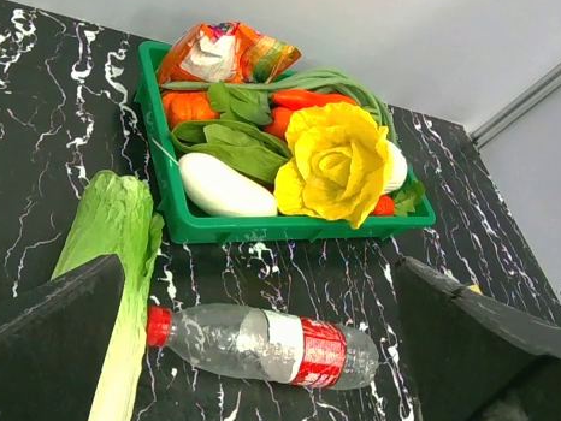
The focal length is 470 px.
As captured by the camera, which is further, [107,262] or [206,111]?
[206,111]

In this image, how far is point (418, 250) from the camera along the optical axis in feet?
2.245

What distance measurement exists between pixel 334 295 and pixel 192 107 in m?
0.267

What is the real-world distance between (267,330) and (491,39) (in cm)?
66.1

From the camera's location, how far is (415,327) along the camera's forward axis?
0.125m

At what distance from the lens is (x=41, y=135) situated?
463 millimetres

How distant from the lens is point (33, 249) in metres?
0.399

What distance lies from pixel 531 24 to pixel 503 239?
364 mm

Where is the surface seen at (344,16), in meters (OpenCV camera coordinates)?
(0.093, -0.283, 0.681)

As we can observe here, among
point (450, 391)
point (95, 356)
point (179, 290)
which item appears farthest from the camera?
point (179, 290)

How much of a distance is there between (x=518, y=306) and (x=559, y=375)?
75.2cm

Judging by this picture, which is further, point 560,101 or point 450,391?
point 560,101

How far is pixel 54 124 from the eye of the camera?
0.478 meters

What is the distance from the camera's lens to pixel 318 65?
75.5 centimetres

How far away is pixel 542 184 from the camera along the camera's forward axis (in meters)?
0.921

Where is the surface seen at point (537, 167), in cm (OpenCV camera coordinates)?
(50.2, -8.4, 93.2)

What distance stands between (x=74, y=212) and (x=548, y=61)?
2.857 feet

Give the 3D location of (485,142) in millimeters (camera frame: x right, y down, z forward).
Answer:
(440, -146, 1021)

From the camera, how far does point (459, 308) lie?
10.4cm

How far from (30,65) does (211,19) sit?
0.803ft

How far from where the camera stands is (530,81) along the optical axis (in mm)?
922

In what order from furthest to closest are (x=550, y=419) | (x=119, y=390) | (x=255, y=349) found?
(x=255, y=349), (x=119, y=390), (x=550, y=419)

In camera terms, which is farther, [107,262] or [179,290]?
[179,290]
